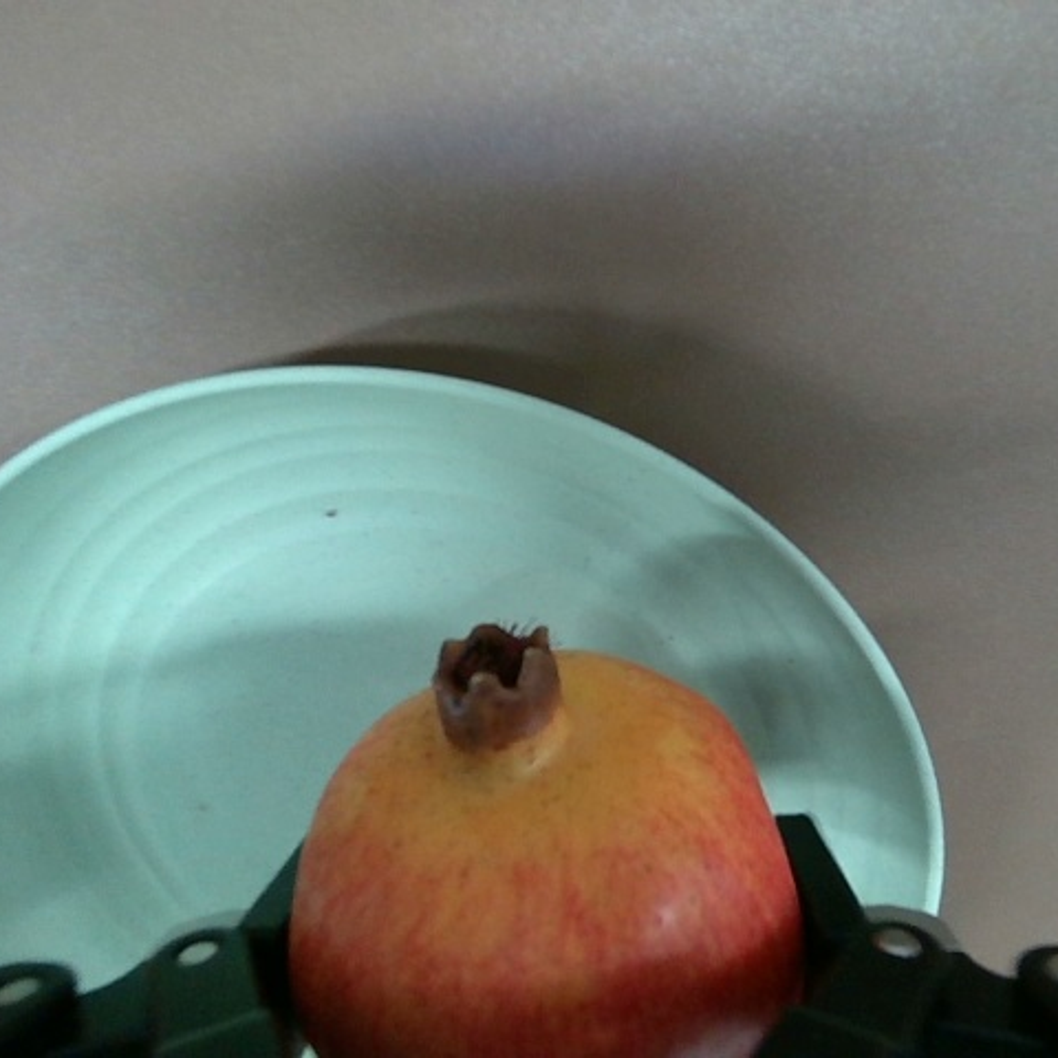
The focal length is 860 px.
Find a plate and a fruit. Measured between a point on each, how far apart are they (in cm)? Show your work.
Plate: pixel (190, 594), depth ≈ 18.4 cm
Fruit: pixel (547, 871), depth ≈ 10.7 cm
Difference across the image ≈ 9.0 cm
Depth difference = 18.4 − 10.7 = 7.7 cm
Total distance = √(difference across the image² + depth difference²) = √(9.0² + 7.7²) = 11.8 cm
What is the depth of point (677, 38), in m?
0.141
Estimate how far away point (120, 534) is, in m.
0.173
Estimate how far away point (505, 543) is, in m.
0.176
